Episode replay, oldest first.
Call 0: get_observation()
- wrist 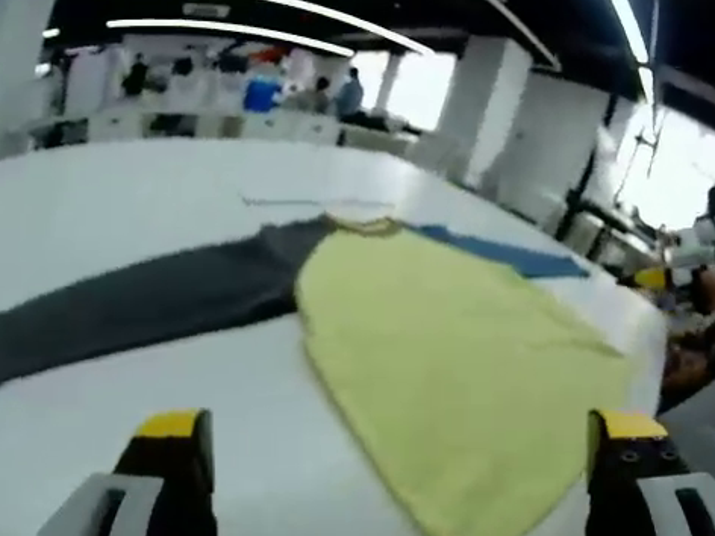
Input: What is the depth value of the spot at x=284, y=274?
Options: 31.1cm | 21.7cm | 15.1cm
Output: 31.1cm
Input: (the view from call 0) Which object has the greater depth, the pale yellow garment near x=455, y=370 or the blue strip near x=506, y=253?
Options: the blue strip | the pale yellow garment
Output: the blue strip
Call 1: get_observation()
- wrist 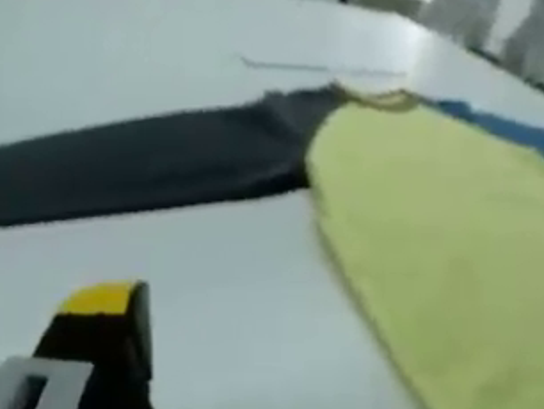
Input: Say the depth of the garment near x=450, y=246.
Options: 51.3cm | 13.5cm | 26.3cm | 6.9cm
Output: 26.3cm
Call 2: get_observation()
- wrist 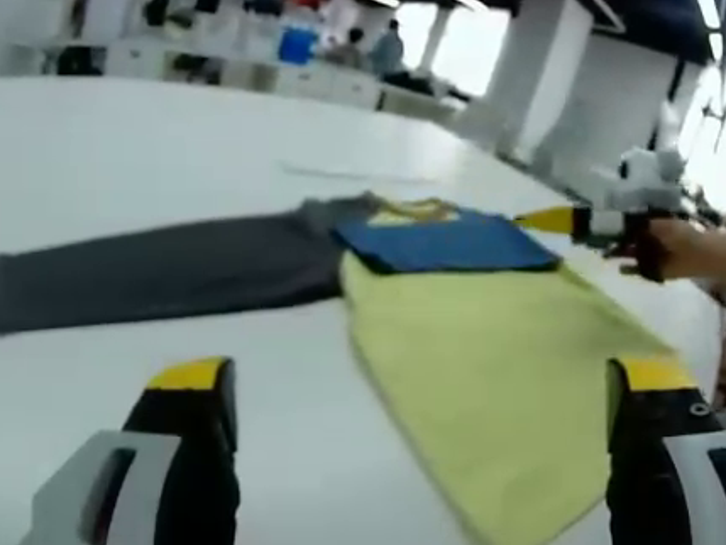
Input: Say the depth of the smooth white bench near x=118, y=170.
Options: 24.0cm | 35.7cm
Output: 35.7cm
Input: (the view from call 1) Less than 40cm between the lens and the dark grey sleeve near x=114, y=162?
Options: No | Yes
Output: Yes
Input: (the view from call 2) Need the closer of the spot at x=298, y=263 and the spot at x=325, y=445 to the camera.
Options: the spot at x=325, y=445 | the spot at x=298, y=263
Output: the spot at x=325, y=445
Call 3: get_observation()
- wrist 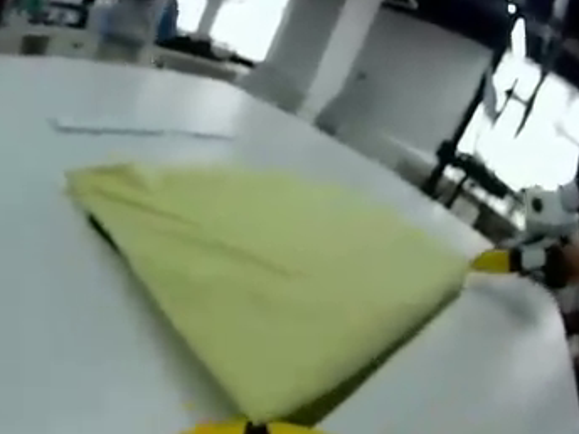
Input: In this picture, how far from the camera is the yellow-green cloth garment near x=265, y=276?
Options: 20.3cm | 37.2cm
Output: 20.3cm
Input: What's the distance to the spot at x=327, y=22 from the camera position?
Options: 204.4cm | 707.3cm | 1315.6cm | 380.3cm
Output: 380.3cm
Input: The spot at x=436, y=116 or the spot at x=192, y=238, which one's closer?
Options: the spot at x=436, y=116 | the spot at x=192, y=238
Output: the spot at x=192, y=238
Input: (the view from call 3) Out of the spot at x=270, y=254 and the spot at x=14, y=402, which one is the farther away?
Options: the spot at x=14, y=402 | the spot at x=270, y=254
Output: the spot at x=270, y=254
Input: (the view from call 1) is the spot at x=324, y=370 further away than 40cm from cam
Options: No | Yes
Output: No
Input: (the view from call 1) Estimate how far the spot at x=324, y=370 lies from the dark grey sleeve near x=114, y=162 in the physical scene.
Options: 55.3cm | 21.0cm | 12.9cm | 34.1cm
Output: 21.0cm
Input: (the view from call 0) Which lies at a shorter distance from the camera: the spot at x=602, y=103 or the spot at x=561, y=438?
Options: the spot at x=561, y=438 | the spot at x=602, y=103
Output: the spot at x=561, y=438
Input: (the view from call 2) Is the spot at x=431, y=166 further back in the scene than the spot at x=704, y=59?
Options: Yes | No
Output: No
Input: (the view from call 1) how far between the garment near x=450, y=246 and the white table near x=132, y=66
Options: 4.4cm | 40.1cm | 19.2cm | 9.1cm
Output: 40.1cm
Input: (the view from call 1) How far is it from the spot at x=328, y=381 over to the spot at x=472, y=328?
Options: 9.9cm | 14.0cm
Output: 9.9cm
